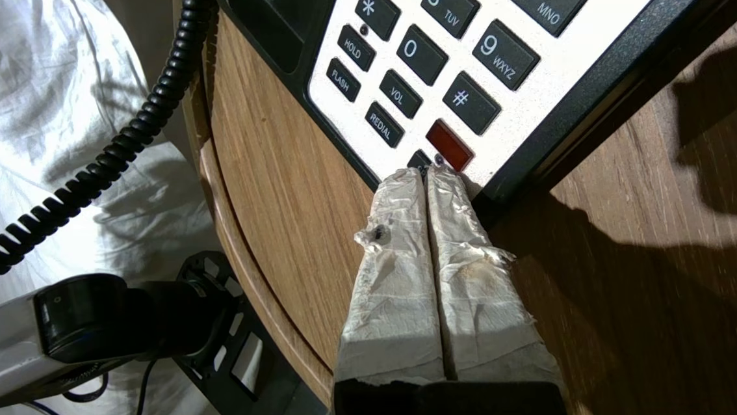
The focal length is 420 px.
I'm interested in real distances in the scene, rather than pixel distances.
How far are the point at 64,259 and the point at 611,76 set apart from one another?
63.9 centimetres

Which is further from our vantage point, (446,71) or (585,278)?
(585,278)

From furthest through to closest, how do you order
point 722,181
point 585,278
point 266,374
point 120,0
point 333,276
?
point 266,374 → point 120,0 → point 333,276 → point 585,278 → point 722,181

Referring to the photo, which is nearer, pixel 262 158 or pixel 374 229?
pixel 374 229

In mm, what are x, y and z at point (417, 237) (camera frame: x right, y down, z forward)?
(11, 7, 94)

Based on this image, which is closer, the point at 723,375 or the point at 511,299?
the point at 511,299

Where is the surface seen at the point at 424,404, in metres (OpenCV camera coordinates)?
(0.008, 0.029, 0.062)

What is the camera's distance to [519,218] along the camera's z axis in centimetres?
15.2

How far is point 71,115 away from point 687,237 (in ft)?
1.548

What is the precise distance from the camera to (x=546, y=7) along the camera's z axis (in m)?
0.091

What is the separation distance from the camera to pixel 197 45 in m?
0.239

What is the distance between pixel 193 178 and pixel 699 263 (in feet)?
1.710

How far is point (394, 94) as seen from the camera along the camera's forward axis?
0.129 metres

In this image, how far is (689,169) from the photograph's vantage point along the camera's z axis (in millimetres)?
114

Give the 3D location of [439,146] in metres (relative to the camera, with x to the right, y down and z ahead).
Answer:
(0.021, -0.018, 0.124)

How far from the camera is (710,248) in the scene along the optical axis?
115 mm

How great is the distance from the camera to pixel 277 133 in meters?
0.229

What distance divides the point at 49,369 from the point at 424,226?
419mm

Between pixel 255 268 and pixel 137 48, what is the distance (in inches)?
9.95

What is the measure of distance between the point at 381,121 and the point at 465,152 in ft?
0.105

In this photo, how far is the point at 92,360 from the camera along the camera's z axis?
0.391 metres

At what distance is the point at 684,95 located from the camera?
11.1 cm

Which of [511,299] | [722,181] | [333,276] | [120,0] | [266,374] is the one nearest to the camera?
[511,299]
